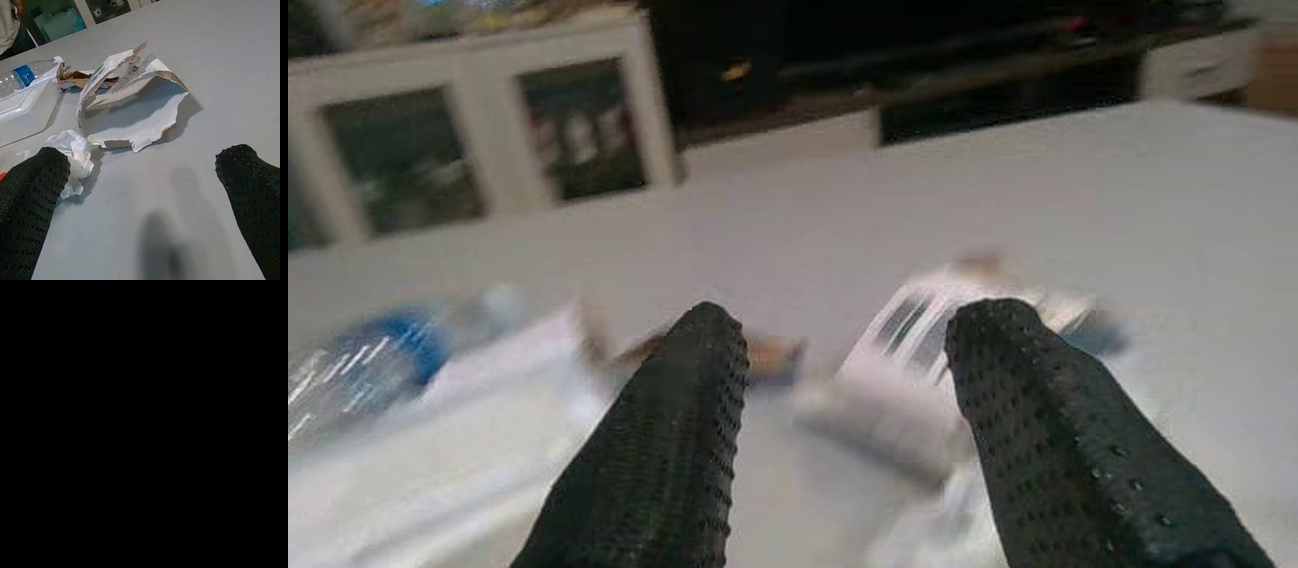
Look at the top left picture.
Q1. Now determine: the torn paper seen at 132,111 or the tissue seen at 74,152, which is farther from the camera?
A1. The torn paper.

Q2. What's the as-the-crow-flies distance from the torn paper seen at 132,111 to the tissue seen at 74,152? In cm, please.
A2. Approximately 8.0 cm.

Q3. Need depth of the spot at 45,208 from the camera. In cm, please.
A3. Approximately 7.9 cm.

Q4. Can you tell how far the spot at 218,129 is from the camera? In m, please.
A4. Approximately 0.201 m.

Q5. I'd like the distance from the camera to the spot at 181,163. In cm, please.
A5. Approximately 19.1 cm.

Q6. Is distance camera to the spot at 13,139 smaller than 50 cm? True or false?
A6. True.

